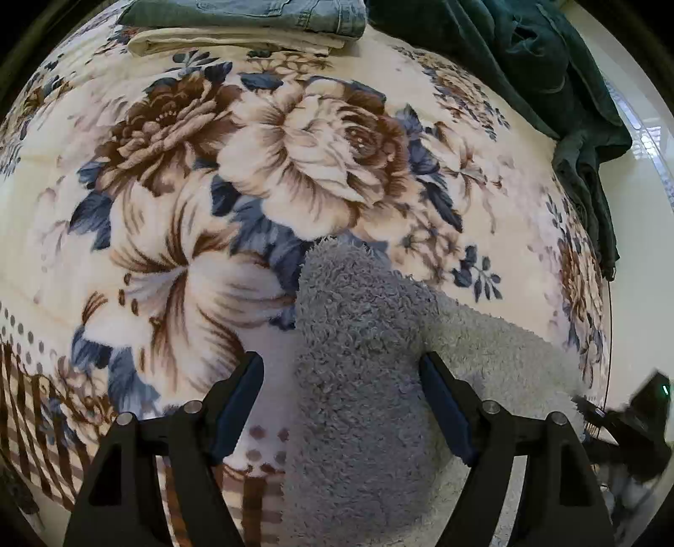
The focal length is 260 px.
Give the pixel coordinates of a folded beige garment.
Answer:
(236, 41)

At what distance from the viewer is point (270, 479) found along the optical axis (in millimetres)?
130

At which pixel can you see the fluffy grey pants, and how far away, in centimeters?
(357, 357), 10.7 centimeters

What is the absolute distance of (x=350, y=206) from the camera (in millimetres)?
186

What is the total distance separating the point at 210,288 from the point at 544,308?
0.353 metres

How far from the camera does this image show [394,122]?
222 mm

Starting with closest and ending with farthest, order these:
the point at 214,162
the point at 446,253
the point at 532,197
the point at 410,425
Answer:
the point at 410,425 → the point at 214,162 → the point at 446,253 → the point at 532,197

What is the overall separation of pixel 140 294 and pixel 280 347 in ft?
0.338

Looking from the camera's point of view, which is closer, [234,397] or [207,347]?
[234,397]

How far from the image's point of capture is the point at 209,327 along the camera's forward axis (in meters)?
0.142

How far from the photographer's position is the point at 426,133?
23.2 cm

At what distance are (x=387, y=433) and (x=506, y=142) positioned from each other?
0.425 meters

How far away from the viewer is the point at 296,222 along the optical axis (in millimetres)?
171

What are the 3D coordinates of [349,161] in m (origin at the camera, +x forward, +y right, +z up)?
(0.195, 0.008, 0.102)

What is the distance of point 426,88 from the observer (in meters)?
0.258

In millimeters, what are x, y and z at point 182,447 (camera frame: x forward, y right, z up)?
(49, -44, -46)

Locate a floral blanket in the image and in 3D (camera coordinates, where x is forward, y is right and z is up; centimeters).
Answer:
[189, 176], at (15.2, -11.3, 7.9)

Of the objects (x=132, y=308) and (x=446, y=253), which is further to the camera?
(x=446, y=253)

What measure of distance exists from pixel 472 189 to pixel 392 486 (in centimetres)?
27.1

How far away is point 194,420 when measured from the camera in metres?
0.061
